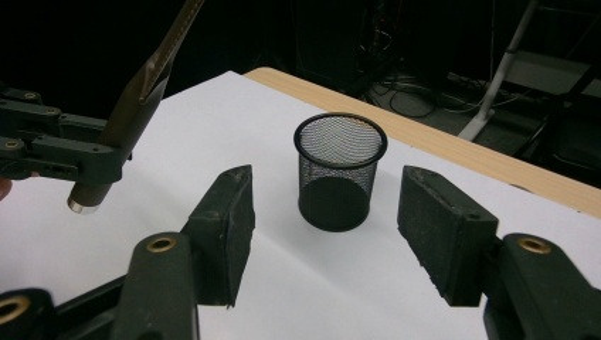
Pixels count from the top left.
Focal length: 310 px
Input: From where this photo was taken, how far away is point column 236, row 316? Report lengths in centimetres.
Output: Approximately 26.9 cm.
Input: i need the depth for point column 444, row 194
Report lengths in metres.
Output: 0.077 m, roughly.
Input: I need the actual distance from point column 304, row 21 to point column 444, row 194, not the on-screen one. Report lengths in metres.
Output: approx 1.694 m
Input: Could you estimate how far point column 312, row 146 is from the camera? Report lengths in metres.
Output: Point column 312, row 146 sits about 0.331 m away.
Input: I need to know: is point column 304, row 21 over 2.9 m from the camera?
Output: no
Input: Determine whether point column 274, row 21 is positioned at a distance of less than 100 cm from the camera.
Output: no
